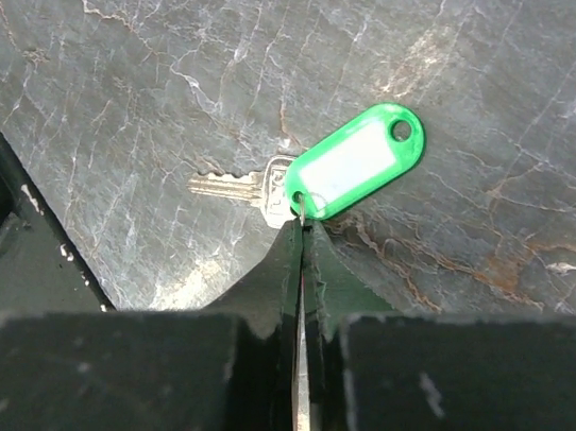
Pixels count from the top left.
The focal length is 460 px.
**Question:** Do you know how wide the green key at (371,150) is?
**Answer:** Somewhere near 2.2 cm.

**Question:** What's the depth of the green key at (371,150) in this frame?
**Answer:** The camera is 13.9 cm from the green key at (371,150).

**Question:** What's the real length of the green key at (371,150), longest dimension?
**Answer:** I'd say 4.9 cm.

